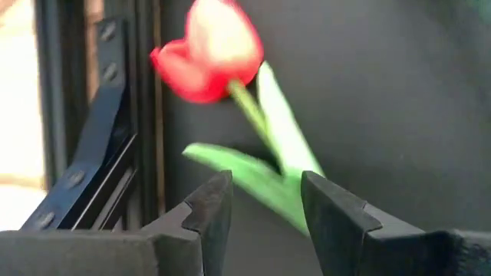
Query: From the wrist camera view, how far is the red tulip from the fingertips?
Result: 0.058 meters.
